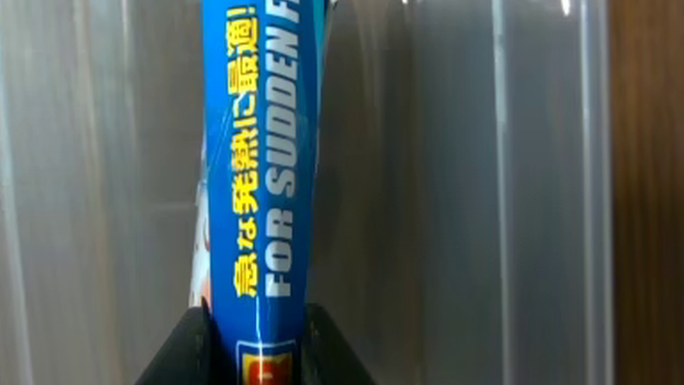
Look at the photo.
the spot at (503, 259) z distance from camera: 9.0in
the spot at (109, 179) camera depth: 7.9in
camera depth of the spot at (130, 327): 8.3in
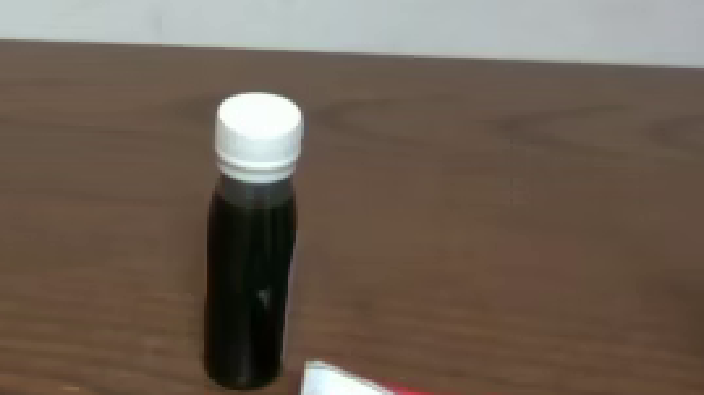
the spot at (53, 200) z distance from camera: 16.7in
the spot at (645, 388) camera depth: 14.5in
camera depth of the spot at (228, 357): 12.8in
